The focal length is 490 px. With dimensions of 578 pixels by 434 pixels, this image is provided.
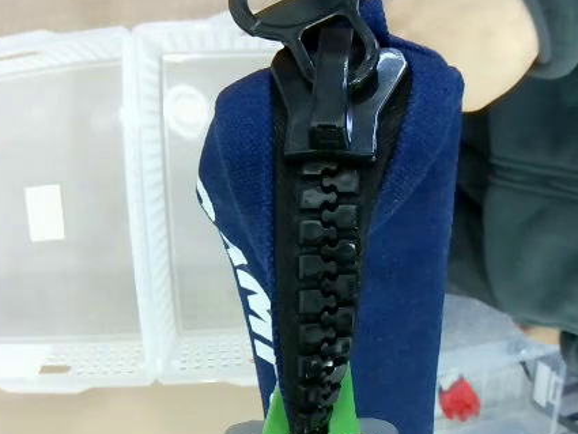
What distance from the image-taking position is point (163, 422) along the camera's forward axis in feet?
1.543

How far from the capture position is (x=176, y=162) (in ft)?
1.421

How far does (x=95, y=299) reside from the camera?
0.441m

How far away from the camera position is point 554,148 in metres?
0.367

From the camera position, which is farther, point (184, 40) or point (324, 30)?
point (184, 40)

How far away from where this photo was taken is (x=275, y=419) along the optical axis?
113mm

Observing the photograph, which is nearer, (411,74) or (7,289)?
(411,74)

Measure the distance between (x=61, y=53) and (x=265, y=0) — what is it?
18.5 cm

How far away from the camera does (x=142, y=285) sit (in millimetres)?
374

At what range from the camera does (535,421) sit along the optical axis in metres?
1.505

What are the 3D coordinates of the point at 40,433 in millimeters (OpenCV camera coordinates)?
(-276, 230, 456)

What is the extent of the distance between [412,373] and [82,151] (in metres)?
0.373

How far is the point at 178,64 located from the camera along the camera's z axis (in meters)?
0.420

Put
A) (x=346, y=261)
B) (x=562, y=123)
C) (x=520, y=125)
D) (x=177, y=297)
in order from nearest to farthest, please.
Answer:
(x=346, y=261) → (x=562, y=123) → (x=520, y=125) → (x=177, y=297)

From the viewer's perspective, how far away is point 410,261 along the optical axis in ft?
0.413

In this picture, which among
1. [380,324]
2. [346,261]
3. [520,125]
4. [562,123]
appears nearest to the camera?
[346,261]

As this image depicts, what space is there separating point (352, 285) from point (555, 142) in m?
0.345

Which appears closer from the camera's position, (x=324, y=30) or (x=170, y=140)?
(x=324, y=30)

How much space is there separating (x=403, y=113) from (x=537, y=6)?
6.86 inches

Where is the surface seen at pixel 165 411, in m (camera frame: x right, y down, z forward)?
(-0.129, 0.197, 0.469)

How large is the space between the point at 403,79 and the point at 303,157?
3.2cm

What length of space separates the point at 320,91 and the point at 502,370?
66.85 inches

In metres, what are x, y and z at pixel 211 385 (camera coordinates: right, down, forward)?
(-0.079, 0.168, 0.470)
